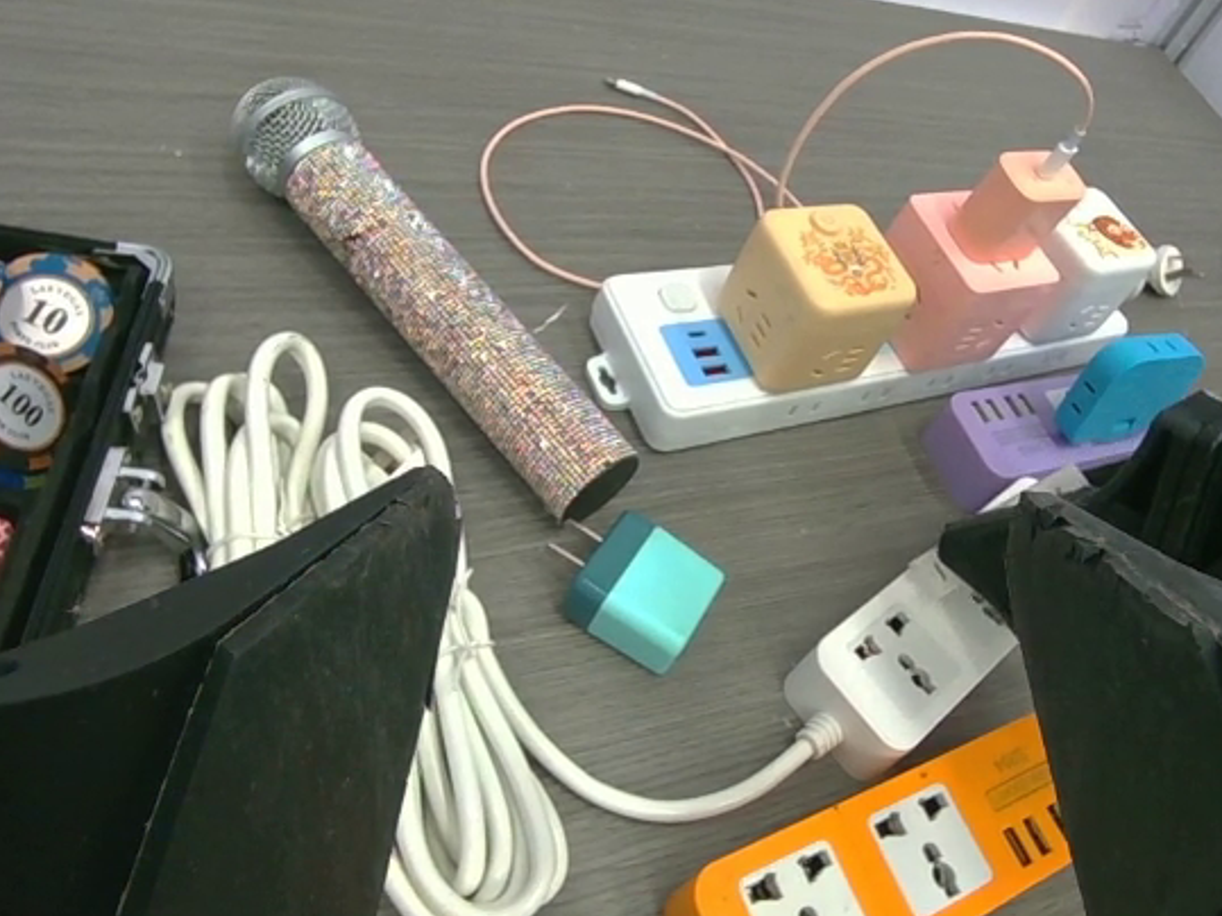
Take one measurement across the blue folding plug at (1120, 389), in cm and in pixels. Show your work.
Physical span ≈ 7.1 cm
Opposite edges: (1062, 434), (1187, 340)
Apparent span = sqrt((1187 - 1062)^2 + (434 - 340)^2) = 156 px
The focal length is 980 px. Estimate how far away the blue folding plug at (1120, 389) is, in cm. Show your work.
Depth = focal length * physical span / apparent span = 980 * 7.1 / 156 = 44.6 cm
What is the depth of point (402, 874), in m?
0.27
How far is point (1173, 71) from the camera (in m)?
0.90
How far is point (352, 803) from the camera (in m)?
0.11
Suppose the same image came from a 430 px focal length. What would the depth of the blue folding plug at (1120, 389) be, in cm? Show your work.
Depth = focal length * physical span / apparent span = 430 * 7.1 / 156 = 19.6 cm
